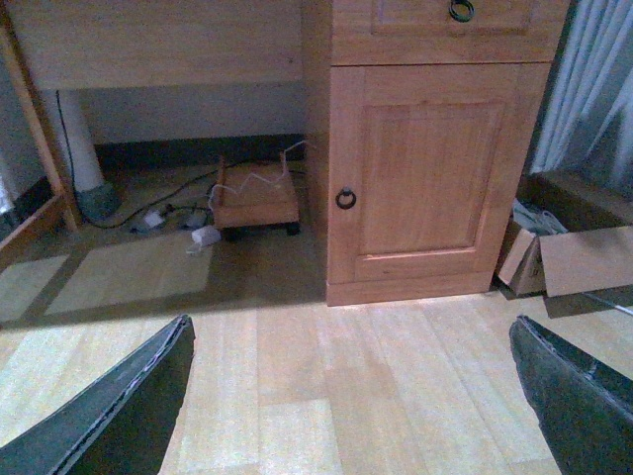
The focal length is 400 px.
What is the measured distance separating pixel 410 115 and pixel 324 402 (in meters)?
0.55

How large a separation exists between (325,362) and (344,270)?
0.664ft

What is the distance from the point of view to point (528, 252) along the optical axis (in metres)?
0.82

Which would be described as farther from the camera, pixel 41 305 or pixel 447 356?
pixel 41 305

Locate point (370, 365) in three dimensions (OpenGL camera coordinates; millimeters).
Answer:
(106, -245, -780)

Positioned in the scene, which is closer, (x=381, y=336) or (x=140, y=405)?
(x=140, y=405)

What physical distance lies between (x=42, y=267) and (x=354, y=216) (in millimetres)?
908

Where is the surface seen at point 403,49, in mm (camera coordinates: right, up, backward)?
(147, 328, -669)

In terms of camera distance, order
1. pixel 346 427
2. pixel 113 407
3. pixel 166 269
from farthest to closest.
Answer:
pixel 166 269
pixel 346 427
pixel 113 407

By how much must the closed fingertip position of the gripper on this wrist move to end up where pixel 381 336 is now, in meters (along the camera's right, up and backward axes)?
(0.131, -0.181, -0.748)

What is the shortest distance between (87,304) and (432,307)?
0.84 meters

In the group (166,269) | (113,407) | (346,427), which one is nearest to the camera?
(113,407)

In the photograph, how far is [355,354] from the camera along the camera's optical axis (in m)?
0.81

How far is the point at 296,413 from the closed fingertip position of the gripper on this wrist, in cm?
65.4

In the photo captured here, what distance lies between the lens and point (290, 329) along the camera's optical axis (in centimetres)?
87.5

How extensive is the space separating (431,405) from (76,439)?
0.73 metres

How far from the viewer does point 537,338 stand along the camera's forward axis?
0.09 metres

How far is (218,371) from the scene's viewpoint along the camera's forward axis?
77.3 cm

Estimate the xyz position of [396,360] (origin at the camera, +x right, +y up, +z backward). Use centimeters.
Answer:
(16.0, -23.8, -79.1)

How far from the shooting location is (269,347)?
2.712 ft

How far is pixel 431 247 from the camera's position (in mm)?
868

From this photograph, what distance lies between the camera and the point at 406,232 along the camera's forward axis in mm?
843

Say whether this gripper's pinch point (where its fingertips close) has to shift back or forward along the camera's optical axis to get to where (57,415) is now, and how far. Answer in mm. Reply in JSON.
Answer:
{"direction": "back", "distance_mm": 35}

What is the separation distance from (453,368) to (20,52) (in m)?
1.41

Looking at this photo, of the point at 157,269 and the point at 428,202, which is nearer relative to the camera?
the point at 428,202

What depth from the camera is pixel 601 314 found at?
2.940 feet

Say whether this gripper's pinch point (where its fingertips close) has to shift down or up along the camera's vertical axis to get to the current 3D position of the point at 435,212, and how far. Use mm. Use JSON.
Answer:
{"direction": "up", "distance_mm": 86}
